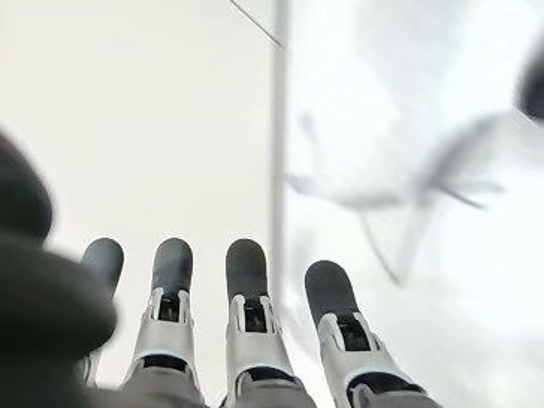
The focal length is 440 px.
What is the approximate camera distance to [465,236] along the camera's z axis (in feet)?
1.926

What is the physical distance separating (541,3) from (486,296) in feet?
1.070

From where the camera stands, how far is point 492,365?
57.0 centimetres

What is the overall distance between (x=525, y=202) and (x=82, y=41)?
506 mm

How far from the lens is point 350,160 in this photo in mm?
628

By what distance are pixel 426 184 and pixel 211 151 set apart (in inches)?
11.04

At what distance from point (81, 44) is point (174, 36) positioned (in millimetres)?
91

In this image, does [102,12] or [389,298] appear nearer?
[102,12]

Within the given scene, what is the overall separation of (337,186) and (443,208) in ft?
0.408

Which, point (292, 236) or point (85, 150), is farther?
point (292, 236)

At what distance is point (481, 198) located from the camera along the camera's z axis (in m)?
0.584

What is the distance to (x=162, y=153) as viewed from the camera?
436 mm

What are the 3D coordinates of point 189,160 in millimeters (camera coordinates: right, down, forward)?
(-84, -44, 451)

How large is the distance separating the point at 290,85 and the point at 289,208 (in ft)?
0.555

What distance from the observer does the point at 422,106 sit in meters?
0.608

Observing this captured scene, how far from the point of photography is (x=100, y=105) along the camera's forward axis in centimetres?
41.7

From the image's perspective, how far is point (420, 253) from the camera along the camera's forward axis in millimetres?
599

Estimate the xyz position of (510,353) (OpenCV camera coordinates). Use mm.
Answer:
(264, 173, 565)

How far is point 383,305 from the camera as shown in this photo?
23.94 inches

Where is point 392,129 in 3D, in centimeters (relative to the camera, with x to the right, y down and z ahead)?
(14.4, -9.0, 61.6)

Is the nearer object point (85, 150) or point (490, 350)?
point (85, 150)
